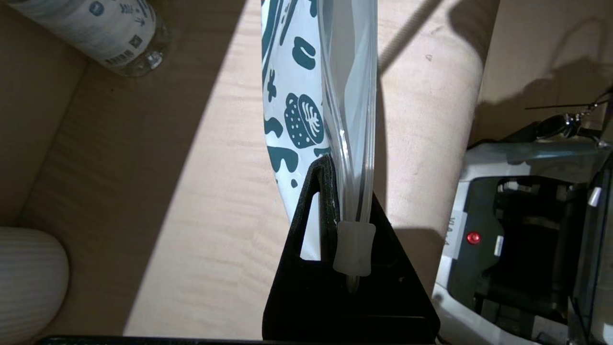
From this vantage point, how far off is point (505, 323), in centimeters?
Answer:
Maybe 62.5 centimeters.
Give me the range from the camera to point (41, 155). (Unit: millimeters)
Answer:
The camera is 290 millimeters from point (41, 155).
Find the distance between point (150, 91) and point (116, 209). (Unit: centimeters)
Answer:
Around 10.9 centimeters.
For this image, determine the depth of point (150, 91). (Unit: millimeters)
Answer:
Around 283 millimeters.
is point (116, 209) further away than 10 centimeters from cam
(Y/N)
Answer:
Y
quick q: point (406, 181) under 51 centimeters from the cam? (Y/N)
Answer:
Y
